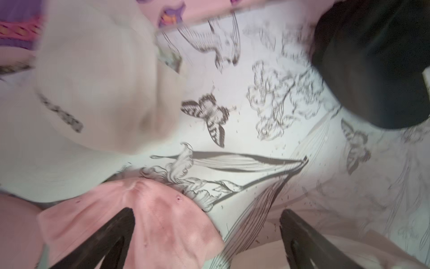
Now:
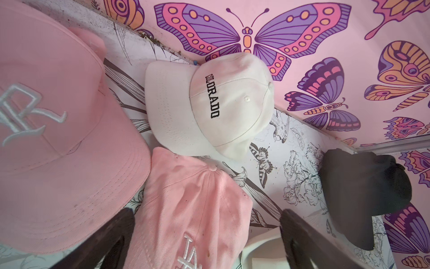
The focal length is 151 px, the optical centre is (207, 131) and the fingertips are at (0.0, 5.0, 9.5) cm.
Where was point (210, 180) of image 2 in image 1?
[131, 203]
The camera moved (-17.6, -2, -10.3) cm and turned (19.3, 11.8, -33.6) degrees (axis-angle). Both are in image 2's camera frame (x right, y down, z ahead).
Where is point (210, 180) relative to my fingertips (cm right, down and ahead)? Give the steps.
Same point in image 1: (131, 203)
Lens distortion: small
With the camera's turn undone = (131, 203) rotated by (-19.3, -11.8, 33.6) degrees = (6, 203)
Shift in x = 6 - 210 = -204 px
Pixels from centre = 6 - 207 = -201 px
Depth = (focal length · move right - pixels from centre · move ahead) / shift = (151 · (-17.6) - (-201) · (-10.3)) / (-204) = (-2657.6 - 2070.3) / (-204) = -4727.9 / (-204) = 23.2 cm
Right of the camera ≈ 0.4 cm
Down from the camera ≈ 7.0 cm
Offset = (right, down, depth) - fingertips = (0.4, 7.0, 23.2) - (0.0, 5.0, 9.5) = (0.4, 2.0, 13.7) cm
If I closed now, would that point be between the fingertips? no
